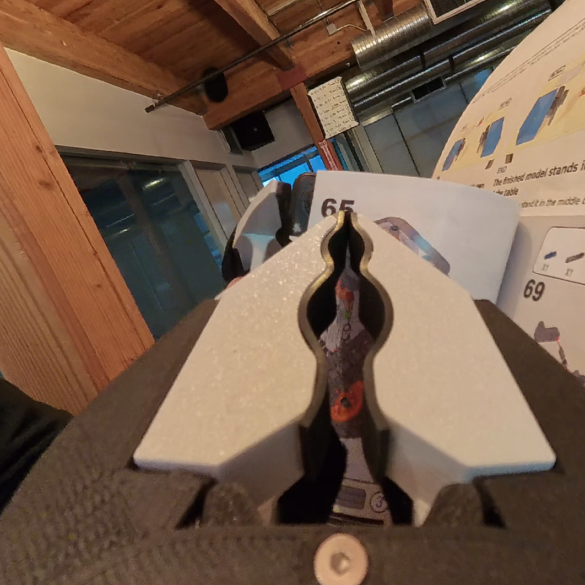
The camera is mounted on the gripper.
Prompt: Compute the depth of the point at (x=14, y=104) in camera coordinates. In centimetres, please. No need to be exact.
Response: around 84 centimetres

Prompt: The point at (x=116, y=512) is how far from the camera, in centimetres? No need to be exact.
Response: around 6 centimetres

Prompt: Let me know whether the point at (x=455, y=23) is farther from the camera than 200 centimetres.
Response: yes

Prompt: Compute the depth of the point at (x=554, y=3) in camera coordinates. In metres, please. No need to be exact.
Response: around 0.77 metres

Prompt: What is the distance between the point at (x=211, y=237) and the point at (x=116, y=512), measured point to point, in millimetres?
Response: around 4831 millimetres

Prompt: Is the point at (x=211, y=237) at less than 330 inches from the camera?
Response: yes

